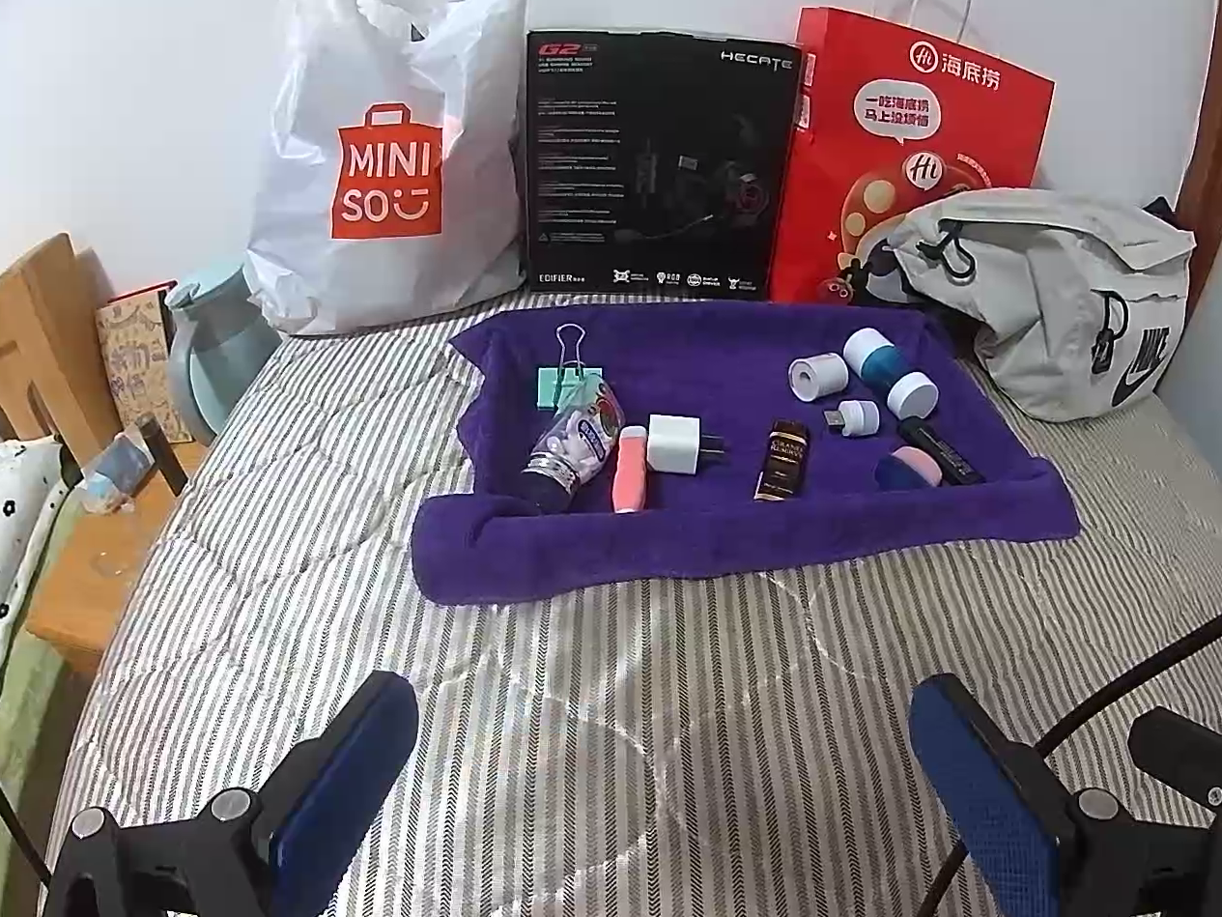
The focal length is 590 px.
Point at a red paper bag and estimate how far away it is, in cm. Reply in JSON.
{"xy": [925, 118], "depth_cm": 35.9}
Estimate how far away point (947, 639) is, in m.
0.274
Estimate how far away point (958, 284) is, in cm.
38.6
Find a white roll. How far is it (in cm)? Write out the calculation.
Location: (816, 376)
Edge pixels: (788, 383), (848, 371)
Span in pixels = √((848 − 788)² + (383 − 371)²) = 61 px
Real span ≈ 4.3 cm
Depth = focal length × real span ÷ span in pixels = 590 × 4.3 ÷ 61 = 41.6 cm
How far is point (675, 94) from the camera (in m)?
0.371
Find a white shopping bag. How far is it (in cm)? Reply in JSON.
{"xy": [384, 157], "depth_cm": 32.9}
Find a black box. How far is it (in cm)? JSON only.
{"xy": [660, 166], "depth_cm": 41.5}
